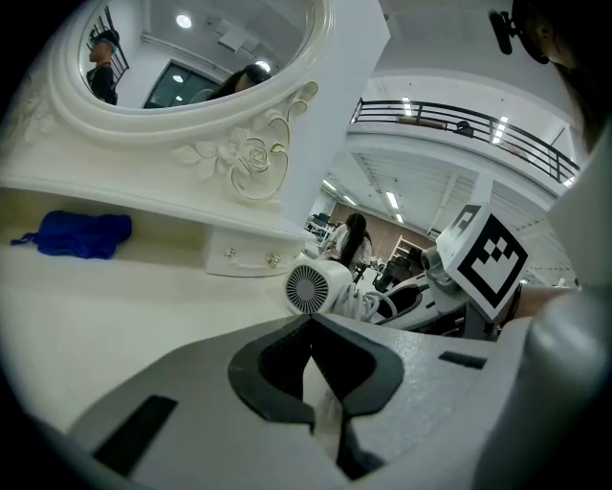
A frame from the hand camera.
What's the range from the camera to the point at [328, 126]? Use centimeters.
35.9 centimeters
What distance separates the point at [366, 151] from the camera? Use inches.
90.6 inches
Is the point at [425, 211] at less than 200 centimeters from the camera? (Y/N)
N
